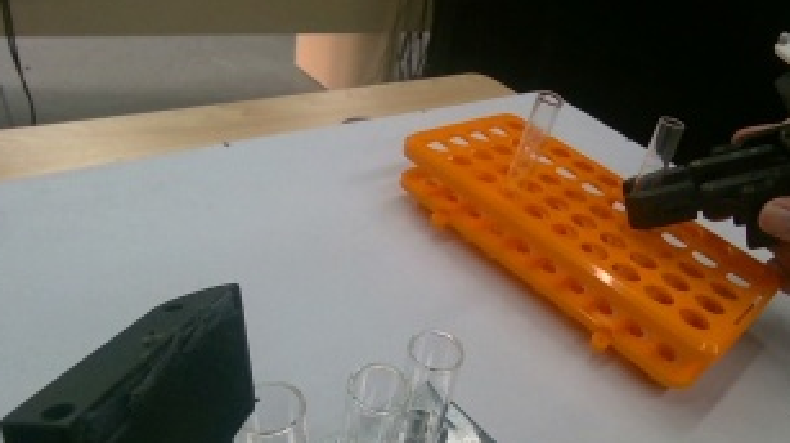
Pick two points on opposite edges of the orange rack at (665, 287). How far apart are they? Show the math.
True size: about 23.7 cm
Edge pixels: (408, 142), (734, 339)
Size in pixels = sqrt((734 - 408)^2 + (339 - 142)^2) = 381 px
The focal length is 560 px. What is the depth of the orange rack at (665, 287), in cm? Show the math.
Distance from the camera = focal length * true size / size in pixels = 560 * 23.7 / 381 = 34.8 cm
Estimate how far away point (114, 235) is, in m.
0.316
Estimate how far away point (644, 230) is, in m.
0.357
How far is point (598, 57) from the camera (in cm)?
126.6
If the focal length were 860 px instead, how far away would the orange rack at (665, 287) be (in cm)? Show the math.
Distance from the camera = focal length * true size / size in pixels = 860 * 23.7 / 381 = 53.5 cm
